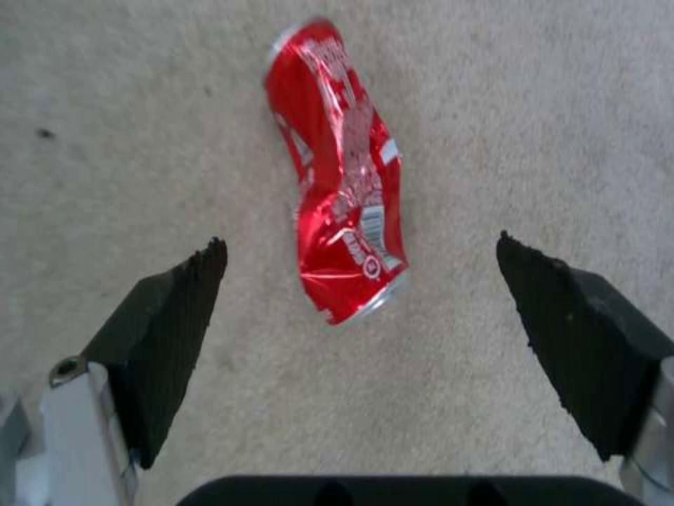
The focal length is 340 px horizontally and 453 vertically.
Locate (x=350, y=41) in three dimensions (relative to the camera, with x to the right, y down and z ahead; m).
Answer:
(0.008, -0.112, 0.242)

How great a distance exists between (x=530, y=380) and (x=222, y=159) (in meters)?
0.24

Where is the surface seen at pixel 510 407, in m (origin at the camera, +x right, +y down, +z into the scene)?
(0.118, 0.081, 0.235)

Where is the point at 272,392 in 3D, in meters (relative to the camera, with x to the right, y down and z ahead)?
(-0.041, 0.063, 0.204)

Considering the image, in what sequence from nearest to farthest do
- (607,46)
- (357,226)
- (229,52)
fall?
1. (357,226)
2. (229,52)
3. (607,46)

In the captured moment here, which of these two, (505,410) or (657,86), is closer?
(505,410)

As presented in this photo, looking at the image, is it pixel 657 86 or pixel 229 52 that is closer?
pixel 229 52

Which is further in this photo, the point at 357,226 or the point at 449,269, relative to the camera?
the point at 449,269

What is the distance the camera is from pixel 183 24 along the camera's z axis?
0.717ft

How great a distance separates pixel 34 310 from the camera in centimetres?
18.3

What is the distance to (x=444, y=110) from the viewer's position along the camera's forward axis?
0.828 ft

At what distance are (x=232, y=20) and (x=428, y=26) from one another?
0.468 feet

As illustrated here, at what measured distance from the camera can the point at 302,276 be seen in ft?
0.62

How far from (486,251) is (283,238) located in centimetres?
14.5

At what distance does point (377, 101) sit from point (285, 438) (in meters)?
0.18

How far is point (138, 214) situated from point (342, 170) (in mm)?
123

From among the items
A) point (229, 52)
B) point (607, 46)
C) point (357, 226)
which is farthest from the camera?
point (607, 46)

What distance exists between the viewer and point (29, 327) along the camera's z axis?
0.595ft

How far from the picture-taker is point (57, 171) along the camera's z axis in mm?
193

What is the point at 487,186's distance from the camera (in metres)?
0.25

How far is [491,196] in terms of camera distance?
0.827 ft

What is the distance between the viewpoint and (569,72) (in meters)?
0.28

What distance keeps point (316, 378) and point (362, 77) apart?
157 millimetres
